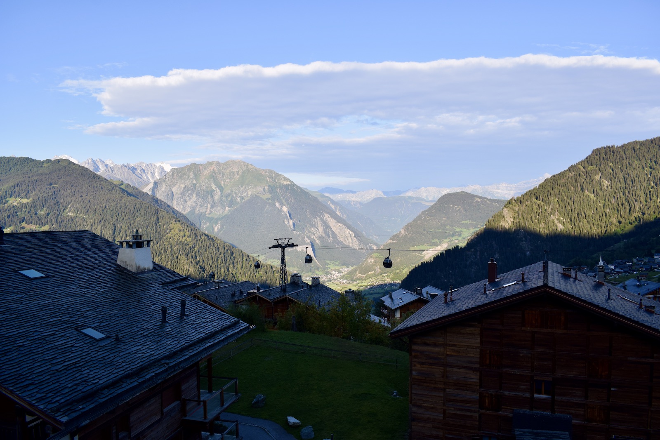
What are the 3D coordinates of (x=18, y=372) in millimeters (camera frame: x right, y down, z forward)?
(-9057, 4424, 12297)

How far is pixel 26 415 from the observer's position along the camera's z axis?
12.8 metres

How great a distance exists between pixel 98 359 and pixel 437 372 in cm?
1867

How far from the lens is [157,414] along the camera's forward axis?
1809 cm

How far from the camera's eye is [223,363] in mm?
41812

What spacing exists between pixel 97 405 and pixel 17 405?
6.73ft

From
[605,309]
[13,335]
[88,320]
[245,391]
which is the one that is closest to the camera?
[13,335]

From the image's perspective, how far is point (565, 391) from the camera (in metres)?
23.6

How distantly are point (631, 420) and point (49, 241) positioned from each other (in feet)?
105

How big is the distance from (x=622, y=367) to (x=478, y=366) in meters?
7.36

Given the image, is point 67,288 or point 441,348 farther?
point 441,348

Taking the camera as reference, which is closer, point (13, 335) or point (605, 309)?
point (13, 335)

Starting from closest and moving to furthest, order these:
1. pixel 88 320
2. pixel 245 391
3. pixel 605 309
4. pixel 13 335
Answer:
pixel 13 335
pixel 88 320
pixel 605 309
pixel 245 391

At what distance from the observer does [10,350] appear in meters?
13.0

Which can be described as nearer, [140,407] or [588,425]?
[140,407]

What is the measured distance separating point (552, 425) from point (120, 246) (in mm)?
26321

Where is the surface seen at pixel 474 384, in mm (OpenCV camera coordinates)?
(8489, 9664, 24844)

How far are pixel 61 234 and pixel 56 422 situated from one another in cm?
1443

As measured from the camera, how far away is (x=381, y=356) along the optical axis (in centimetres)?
4441

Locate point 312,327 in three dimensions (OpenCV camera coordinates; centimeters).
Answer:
(-244, 1458, 5753)

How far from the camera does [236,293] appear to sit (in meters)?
71.4

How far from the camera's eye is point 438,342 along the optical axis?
25594 millimetres

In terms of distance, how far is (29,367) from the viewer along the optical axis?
12.7m
